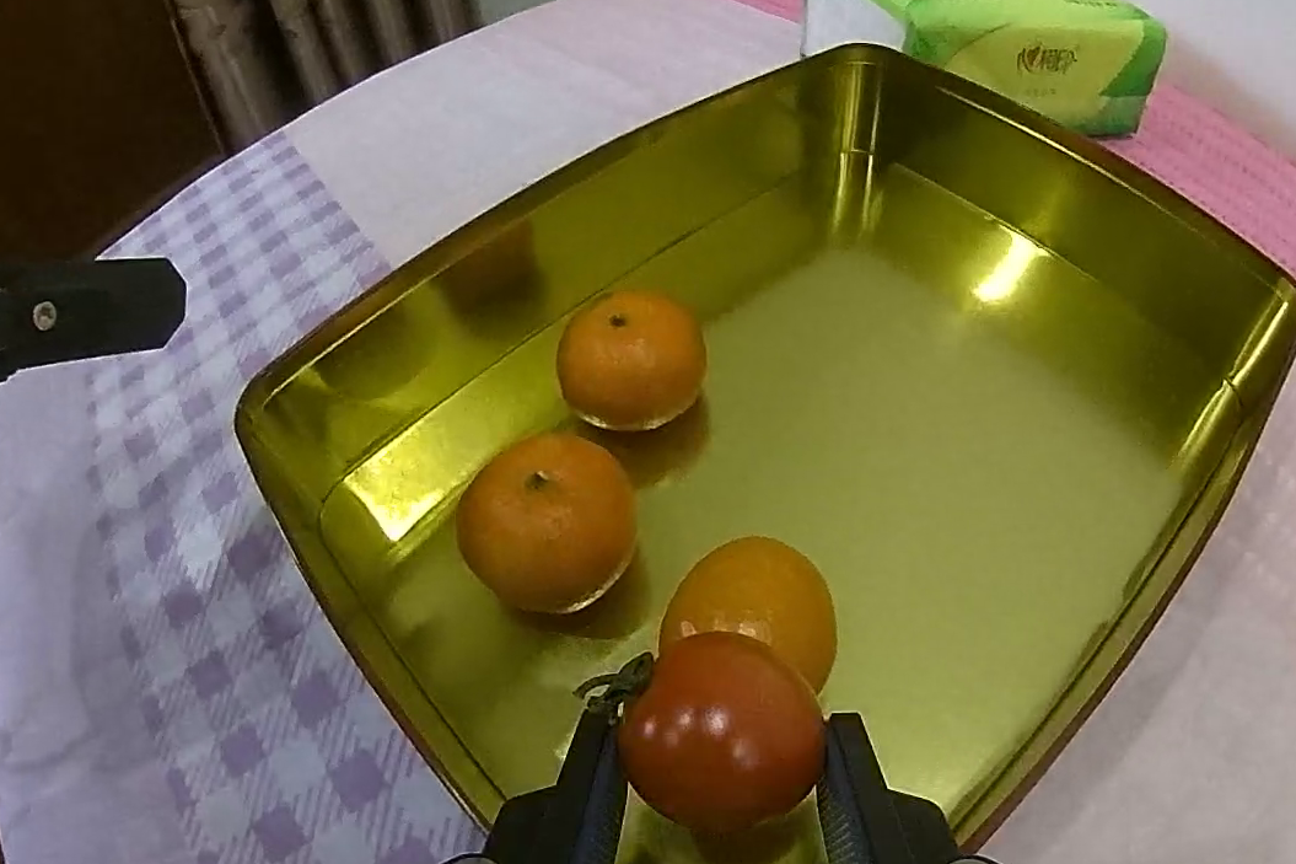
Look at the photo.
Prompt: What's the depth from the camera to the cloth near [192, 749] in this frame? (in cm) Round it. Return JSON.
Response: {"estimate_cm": 16}

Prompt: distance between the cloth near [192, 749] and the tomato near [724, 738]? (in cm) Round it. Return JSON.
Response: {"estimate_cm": 15}

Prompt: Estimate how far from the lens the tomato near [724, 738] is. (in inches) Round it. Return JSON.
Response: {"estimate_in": 4}

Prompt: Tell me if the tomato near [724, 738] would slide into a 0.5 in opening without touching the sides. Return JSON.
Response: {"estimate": false}

